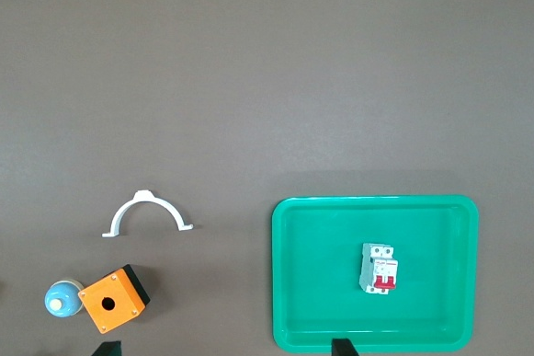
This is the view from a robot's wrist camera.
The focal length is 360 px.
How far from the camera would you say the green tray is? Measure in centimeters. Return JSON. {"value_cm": 60.4}
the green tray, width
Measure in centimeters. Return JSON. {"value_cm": 33.0}
